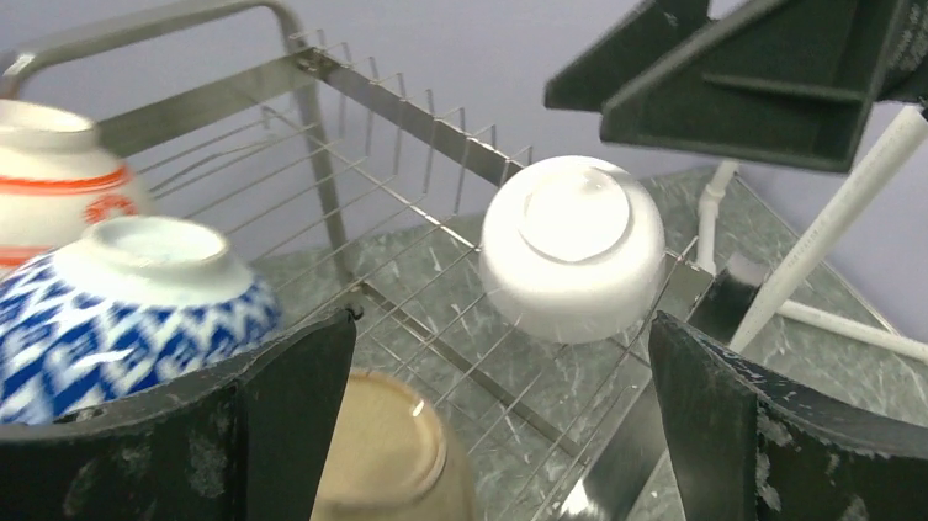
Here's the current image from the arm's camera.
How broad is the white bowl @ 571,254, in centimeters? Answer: 9.6
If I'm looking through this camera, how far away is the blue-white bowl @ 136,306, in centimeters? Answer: 18.7
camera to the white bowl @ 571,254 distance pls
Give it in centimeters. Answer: 26.5
